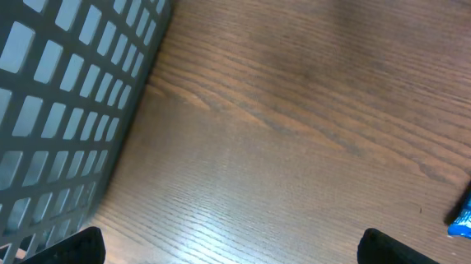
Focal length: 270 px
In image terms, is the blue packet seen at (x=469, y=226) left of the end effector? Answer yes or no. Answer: no
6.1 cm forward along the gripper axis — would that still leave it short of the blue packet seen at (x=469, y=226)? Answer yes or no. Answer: yes
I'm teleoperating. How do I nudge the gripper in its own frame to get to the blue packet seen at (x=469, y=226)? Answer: right: 24.2 cm, down: 11.5 cm and forward: 13.4 cm
